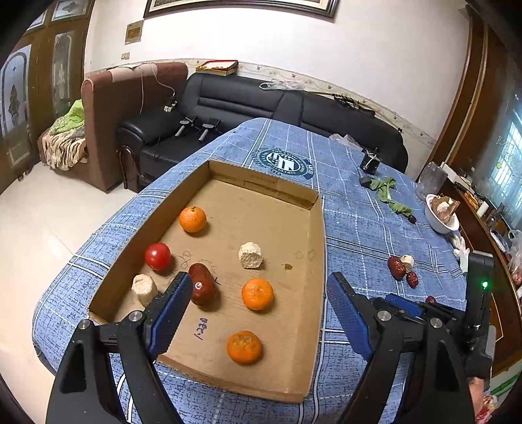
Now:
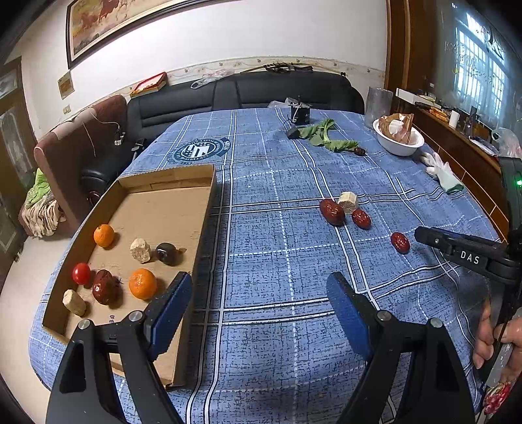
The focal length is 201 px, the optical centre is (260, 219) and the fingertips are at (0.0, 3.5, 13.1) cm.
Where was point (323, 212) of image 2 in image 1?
[390, 266]
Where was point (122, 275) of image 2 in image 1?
[218, 274]
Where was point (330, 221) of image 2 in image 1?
[394, 275]
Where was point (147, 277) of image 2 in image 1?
[269, 290]
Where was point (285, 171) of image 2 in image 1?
[365, 219]
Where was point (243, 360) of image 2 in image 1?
[337, 373]
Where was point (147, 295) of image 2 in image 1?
[264, 307]
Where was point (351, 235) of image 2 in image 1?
[404, 289]
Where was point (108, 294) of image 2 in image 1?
[208, 295]
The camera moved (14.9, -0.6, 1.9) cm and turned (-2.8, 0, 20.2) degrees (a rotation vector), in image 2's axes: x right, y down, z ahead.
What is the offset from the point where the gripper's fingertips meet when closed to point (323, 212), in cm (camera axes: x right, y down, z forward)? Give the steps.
In image 1: (390, 266)
Lens distortion: too large to triangulate
Depth by eye: about 26.4 cm
Right of the camera: about 8.6 cm
Down from the camera: about -0.9 cm
Offset = (right, down, depth) - fingertips = (8.6, -0.9, 26.4) - (0.0, 3.5, 13.1) = (8.6, -4.4, 13.3) cm
Between the fingers? no
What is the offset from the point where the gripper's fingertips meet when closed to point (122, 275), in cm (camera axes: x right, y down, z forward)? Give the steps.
In image 1: (218, 274)
Lens distortion: too large to triangulate
Depth by eye: about 20.4 cm
Right of the camera: about -17.4 cm
Down from the camera: about 7.0 cm
Offset = (right, down, depth) - fingertips = (-17.4, 7.0, 20.4) - (0.0, 3.5, 13.1) = (-17.4, 3.5, 7.3) cm
Between the fingers? no
